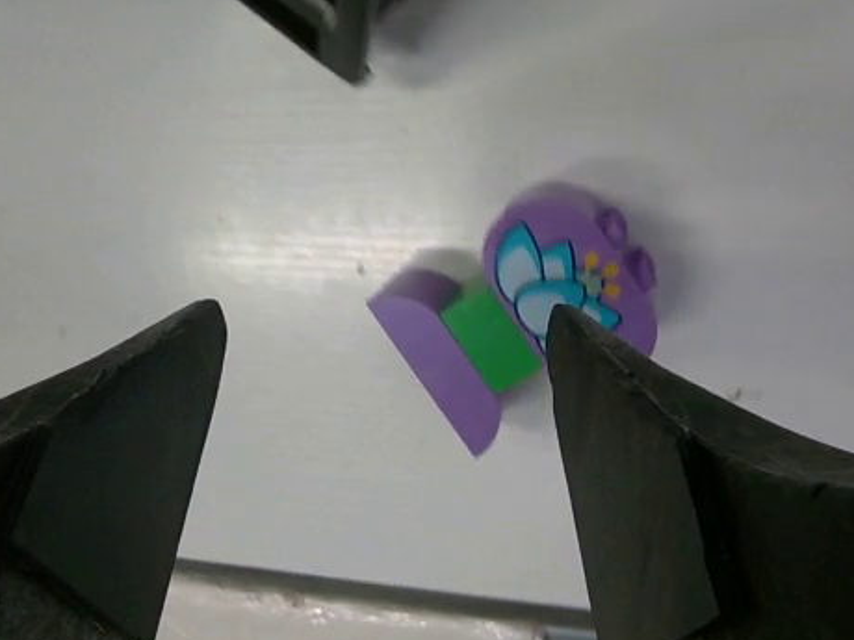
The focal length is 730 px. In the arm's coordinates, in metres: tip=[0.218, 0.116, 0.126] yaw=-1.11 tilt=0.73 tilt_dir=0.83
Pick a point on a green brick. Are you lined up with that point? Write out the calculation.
Green brick: pixel (481, 327)
Where the gripper would land if lowered straight down: (479, 237)
Gap right in the picture: about 0.001 m
Gap up in the picture: about -0.029 m
Picture right, in the arm's axes = (cos(yaw), sin(yaw)) = (cos(-1.11), sin(-1.11)) = (0.445, -0.896)
Picture up, in the arm's axes = (-sin(yaw), cos(yaw)) = (0.896, 0.445)
Move = gap right * picture right + gap up * picture up = 0.001 * (0.445, -0.896) + (-0.029) * (0.896, 0.445) = (-0.026, -0.014) m
Goal = tip + move = (0.218, 0.116) + (-0.026, -0.014) = (0.192, 0.102) m
Length of the move = sqrt((-0.026)^2 + (-0.014)^2) = 0.030 m
Lined up (within 0.02 m)? 0.030 >= 0.02, so no
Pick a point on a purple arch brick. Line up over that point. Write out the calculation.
Purple arch brick: pixel (413, 301)
Where the gripper would land if lowered straight down: (479, 237)
Gap right in the picture: about -0.021 m
Gap up in the picture: about -0.023 m
Picture right, in the arm's axes = (cos(yaw), sin(yaw)) = (cos(-1.11), sin(-1.11)) = (0.445, -0.896)
Picture up, in the arm's axes = (-sin(yaw), cos(yaw)) = (0.896, 0.445)
Move = gap right * picture right + gap up * picture up = -0.021 * (0.445, -0.896) + (-0.023) * (0.896, 0.445) = (-0.030, 0.009) m
Goal = tip + move = (0.218, 0.116) + (-0.030, 0.009) = (0.188, 0.125) m
Length of the move = sqrt((-0.030)^2 + 0.009^2) = 0.031 m
Lined up already (within 0.02 m)? 0.031 >= 0.02, so no
